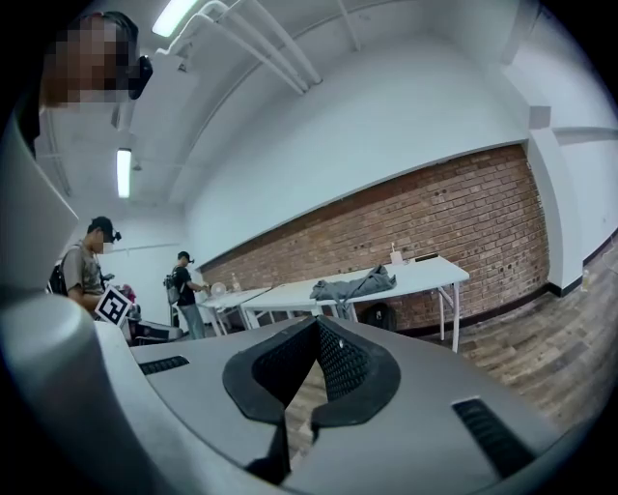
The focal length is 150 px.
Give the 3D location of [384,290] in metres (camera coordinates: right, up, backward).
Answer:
(0.334, -0.214, -0.660)

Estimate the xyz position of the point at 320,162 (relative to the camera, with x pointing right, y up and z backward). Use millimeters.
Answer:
(32, 751, -1199)

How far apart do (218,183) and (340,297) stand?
2.48 metres

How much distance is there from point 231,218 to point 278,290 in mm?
1267

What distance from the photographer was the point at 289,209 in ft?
4.61

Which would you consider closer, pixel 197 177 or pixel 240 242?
pixel 240 242

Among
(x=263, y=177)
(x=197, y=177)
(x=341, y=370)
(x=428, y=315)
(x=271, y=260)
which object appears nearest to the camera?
(x=341, y=370)

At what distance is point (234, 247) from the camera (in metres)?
2.01

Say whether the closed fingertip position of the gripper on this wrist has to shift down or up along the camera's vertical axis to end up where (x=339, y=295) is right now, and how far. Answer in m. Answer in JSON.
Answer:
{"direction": "down", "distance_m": 0.208}

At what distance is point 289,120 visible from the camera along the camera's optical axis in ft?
4.21

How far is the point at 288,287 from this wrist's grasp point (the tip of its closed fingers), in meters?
1.42

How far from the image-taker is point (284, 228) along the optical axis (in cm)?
162.9

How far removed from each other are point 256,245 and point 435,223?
198.2 cm

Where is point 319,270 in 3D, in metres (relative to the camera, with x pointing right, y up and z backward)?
(0.027, -0.241, -1.477)

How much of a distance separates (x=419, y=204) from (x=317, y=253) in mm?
1026

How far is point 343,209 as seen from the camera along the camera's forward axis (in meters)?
1.30

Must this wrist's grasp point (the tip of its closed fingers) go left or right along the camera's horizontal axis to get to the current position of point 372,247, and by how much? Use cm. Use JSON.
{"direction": "right", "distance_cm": 49.0}

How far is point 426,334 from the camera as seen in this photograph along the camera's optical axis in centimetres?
102.9

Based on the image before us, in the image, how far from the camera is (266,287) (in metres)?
1.88

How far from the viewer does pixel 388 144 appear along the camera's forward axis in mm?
926

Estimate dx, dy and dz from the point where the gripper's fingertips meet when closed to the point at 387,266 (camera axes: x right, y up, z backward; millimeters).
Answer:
(588, -107, -1009)

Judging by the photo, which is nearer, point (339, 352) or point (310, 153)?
point (339, 352)

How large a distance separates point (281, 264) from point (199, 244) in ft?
7.24

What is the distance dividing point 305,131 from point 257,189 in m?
0.84

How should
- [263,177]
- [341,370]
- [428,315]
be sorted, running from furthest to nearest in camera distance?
1. [263,177]
2. [428,315]
3. [341,370]

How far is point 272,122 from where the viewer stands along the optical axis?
138.4 cm

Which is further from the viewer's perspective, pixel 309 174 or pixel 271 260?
pixel 271 260
